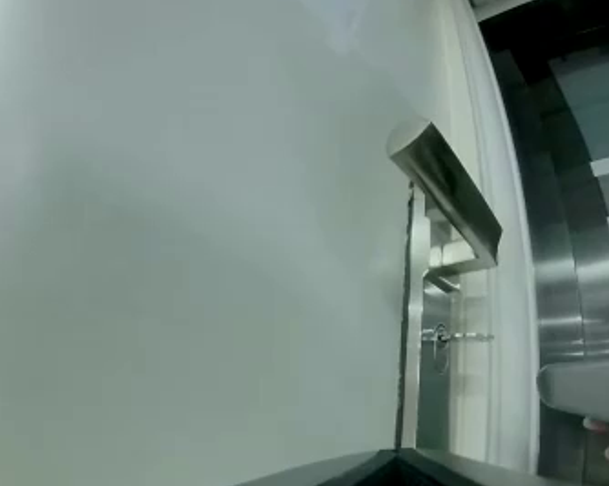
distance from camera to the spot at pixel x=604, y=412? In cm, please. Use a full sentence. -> The range from the camera to the spot at pixel x=604, y=412 is 5 cm.
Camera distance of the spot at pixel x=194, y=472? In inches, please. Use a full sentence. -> Along the camera's viewing axis, the spot at pixel x=194, y=472 is 3 in out.
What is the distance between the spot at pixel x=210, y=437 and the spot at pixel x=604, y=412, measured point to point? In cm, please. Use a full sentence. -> The Euclidean distance from the spot at pixel x=210, y=437 to the spot at pixel x=604, y=412 measures 17 cm.
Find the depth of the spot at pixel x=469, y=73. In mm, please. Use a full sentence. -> From where the picture was taken, the spot at pixel x=469, y=73 is about 415 mm away.
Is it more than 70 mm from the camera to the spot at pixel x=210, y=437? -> Yep.
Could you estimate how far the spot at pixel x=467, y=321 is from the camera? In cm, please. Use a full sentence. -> The camera is separated from the spot at pixel x=467, y=321 by 21 cm.
